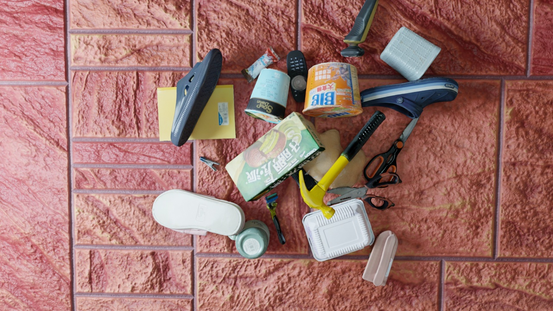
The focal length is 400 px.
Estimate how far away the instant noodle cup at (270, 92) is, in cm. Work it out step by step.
Opposite edges: (281, 71), (261, 119)
Physical size parallel to the image plane ≈ 13.4 cm
Size in pixels = √((281 − 261)² + (119 − 71)²) = 52 px
Depth = focal length × physical size / size in pixels = 400 × 13.4 / 52 = 103.1 cm
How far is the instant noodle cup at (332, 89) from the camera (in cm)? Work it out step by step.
Opposite edges: (302, 110), (362, 110)
Physical size parallel to the image plane ≈ 15.0 cm
Size in pixels = 362 − 302 = 60 px
Depth = focal length × physical size / size in pixels = 400 × 15.0 / 60 = 100.0 cm
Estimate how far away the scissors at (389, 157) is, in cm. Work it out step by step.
Opposite edges: (418, 118), (368, 187)
Physical size parallel to the image plane ≈ 22.8 cm
Size in pixels = √((418 − 368)² + (187 − 118)²) = 85 px
Depth = focal length × physical size / size in pixels = 400 × 22.8 / 85 = 107.3 cm
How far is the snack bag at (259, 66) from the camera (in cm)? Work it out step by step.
Opposite edges: (244, 77), (275, 52)
Physical size parallel to the image plane ≈ 10.4 cm
Size in pixels = √((275 − 244)² + (77 − 52)²) = 40 px
Depth = focal length × physical size / size in pixels = 400 × 10.4 / 40 = 104.0 cm
